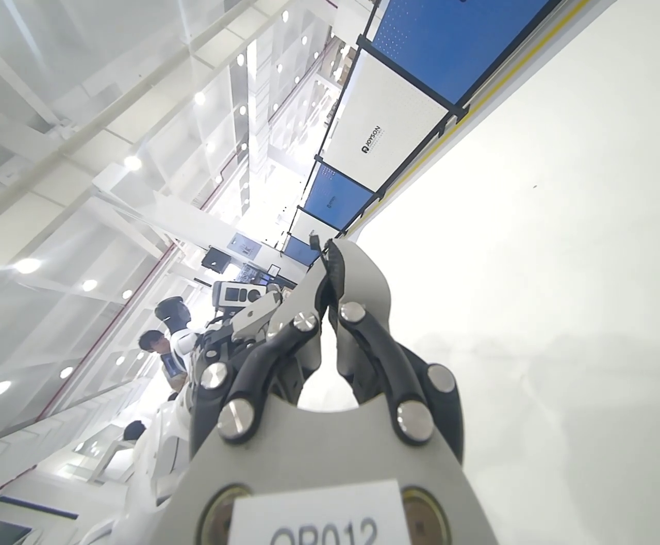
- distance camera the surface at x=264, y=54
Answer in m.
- The depth is 4.25 meters.
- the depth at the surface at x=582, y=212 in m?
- It's 0.17 meters away.
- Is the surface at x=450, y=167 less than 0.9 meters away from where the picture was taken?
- Yes.
